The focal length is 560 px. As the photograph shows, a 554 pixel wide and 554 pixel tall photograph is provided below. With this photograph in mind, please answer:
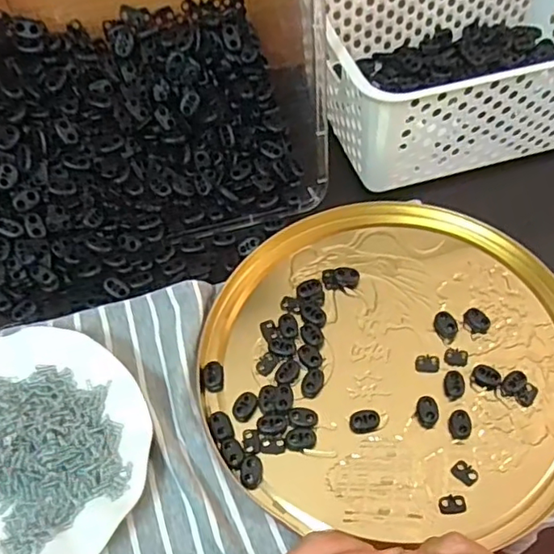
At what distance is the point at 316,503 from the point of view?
0.366 metres

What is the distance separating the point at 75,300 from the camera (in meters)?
0.476

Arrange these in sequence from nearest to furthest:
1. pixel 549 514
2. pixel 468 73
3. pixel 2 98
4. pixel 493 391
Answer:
pixel 549 514 < pixel 493 391 < pixel 2 98 < pixel 468 73

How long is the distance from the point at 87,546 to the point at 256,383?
0.521 ft

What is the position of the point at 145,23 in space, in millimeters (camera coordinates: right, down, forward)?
(-104, -200, 535)

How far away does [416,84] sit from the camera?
0.608 meters

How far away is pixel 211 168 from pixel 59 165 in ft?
0.391

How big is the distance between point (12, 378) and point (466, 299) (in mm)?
352

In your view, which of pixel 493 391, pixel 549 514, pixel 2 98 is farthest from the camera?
pixel 2 98

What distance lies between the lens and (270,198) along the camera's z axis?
0.516 meters

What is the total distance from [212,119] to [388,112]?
158mm

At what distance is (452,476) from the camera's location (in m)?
0.372

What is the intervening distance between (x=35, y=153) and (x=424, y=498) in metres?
0.397

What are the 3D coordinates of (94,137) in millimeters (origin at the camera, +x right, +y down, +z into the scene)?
(-143, -104, 506)

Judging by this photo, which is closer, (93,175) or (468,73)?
(93,175)

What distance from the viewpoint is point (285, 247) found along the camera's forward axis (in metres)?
0.490

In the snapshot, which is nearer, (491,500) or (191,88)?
(491,500)

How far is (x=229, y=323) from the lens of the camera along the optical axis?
0.451 m

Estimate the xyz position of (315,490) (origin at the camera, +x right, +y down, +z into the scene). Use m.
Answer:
(0.027, 0.149, 0.371)

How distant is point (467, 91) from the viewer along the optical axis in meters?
0.458

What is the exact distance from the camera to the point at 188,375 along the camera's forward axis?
0.422 m

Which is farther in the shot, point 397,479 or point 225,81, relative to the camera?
point 225,81

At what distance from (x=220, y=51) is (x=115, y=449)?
13.54 inches
